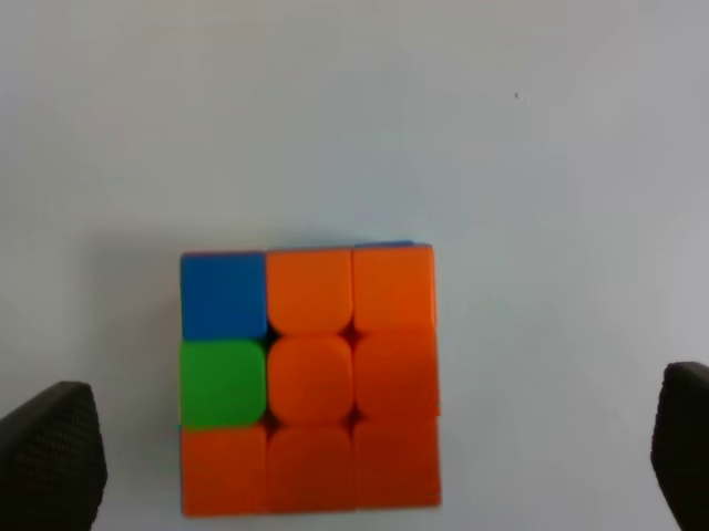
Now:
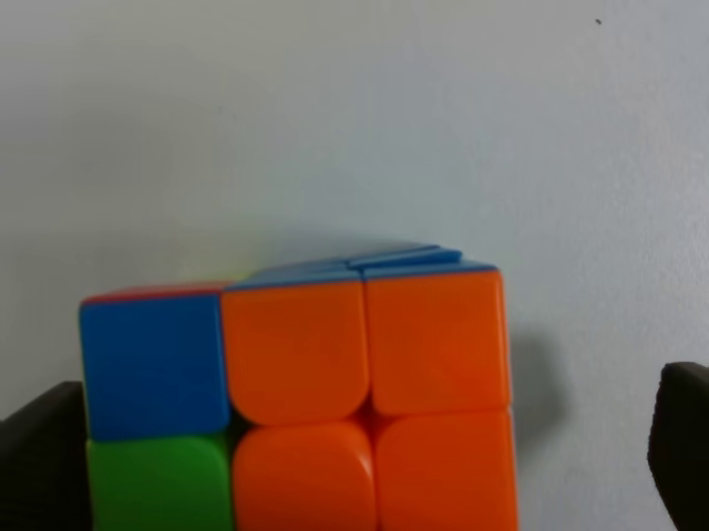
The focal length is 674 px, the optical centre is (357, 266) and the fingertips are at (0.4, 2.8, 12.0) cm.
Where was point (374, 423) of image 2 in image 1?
[354, 339]
